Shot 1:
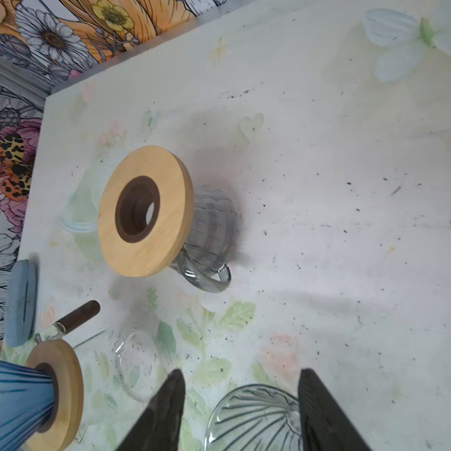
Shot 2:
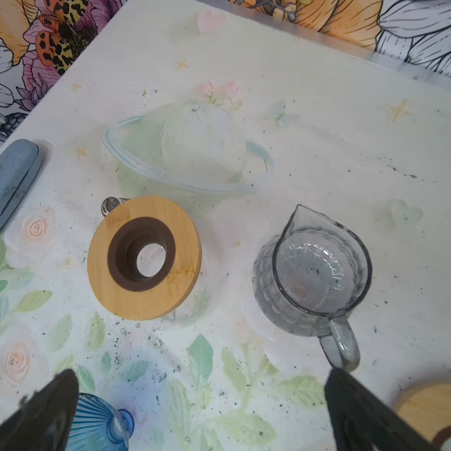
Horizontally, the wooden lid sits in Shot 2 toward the left.
